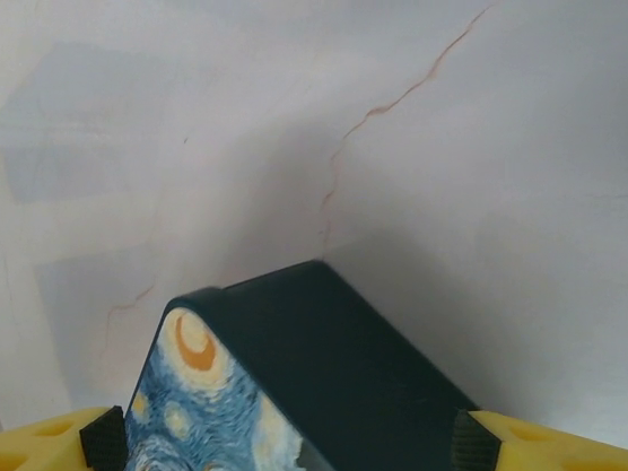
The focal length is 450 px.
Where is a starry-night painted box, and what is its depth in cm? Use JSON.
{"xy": [287, 418], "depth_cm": 12.6}
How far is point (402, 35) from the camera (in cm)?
15.5
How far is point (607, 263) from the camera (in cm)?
13.1
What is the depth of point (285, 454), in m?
0.130
